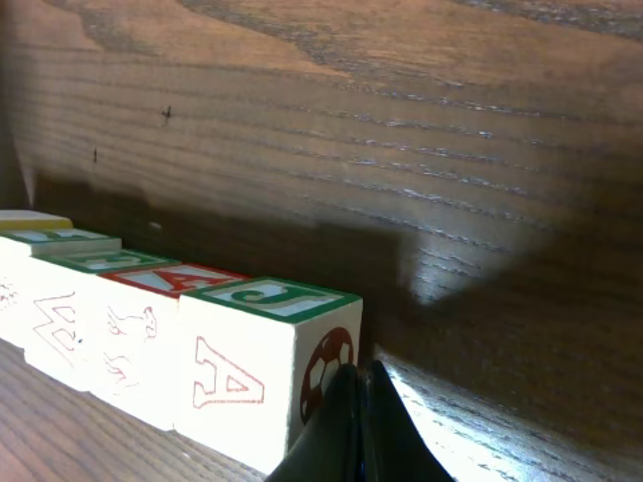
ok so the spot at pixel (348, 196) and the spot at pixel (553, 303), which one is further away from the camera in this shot spot at pixel (348, 196)
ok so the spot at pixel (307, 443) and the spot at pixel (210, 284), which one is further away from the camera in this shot spot at pixel (210, 284)
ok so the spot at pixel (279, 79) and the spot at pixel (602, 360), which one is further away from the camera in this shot spot at pixel (279, 79)
